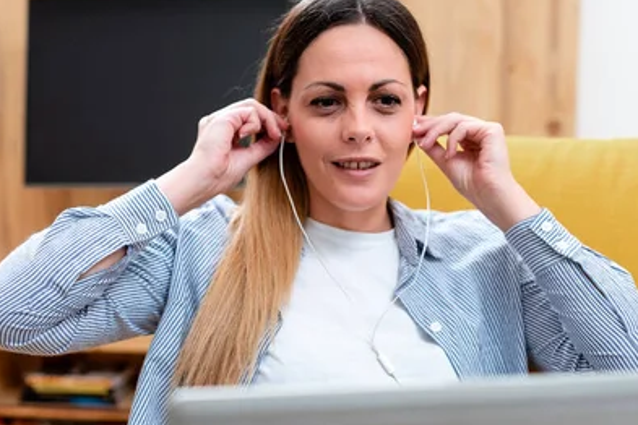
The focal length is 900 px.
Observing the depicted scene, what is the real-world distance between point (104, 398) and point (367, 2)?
1461 millimetres

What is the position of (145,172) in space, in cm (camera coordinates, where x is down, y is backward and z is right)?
(-10, -236, -46)

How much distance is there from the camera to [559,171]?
135 centimetres

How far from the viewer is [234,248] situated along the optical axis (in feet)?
4.14

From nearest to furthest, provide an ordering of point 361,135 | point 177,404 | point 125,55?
1. point 177,404
2. point 361,135
3. point 125,55

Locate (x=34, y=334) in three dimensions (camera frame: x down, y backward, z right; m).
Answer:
(0.16, -1.17, -0.37)

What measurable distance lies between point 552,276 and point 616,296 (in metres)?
0.08

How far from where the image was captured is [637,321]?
45.3 inches

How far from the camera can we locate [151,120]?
2361 millimetres

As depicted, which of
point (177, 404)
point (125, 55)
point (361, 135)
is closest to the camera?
point (177, 404)

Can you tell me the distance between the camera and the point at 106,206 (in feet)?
3.94

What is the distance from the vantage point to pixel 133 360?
243 centimetres

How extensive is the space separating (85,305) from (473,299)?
0.54m

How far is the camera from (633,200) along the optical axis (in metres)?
1.29

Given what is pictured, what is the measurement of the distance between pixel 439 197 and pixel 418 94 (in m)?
0.20

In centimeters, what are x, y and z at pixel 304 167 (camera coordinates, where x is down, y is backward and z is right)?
(-6, -127, -2)

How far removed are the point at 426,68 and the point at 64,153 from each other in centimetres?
135

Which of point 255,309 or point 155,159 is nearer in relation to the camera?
point 255,309

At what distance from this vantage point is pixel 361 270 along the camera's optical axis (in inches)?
50.6

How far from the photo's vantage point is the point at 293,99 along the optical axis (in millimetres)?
1246

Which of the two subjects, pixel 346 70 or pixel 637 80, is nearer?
pixel 346 70

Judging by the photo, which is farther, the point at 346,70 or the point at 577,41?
the point at 577,41

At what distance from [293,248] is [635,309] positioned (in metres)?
0.46
